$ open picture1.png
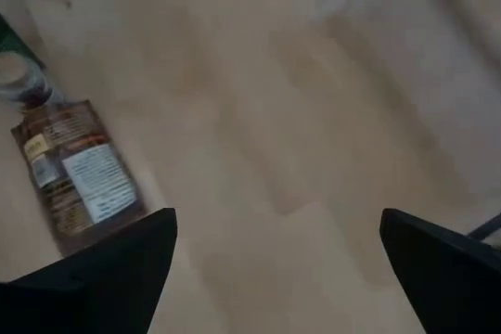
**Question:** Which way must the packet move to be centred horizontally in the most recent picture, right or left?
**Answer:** Right.

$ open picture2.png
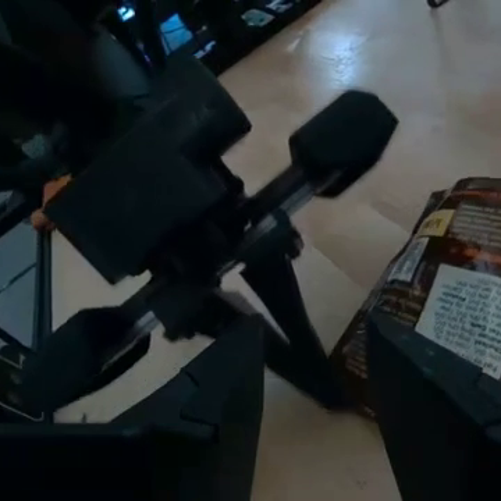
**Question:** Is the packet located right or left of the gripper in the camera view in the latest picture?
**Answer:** Right.

